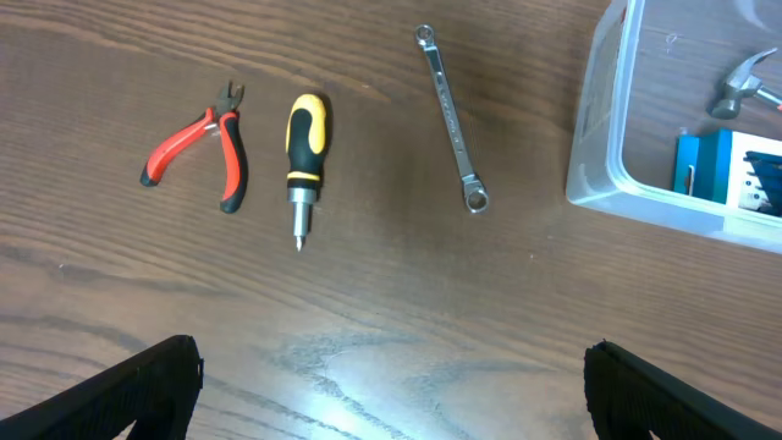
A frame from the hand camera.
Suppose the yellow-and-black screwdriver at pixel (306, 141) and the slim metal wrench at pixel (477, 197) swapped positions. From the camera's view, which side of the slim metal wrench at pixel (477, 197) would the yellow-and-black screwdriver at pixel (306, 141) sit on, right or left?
right
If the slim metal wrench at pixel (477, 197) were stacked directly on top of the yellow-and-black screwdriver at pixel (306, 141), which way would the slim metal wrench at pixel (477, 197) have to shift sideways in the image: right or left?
left
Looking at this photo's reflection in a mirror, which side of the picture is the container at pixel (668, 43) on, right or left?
left
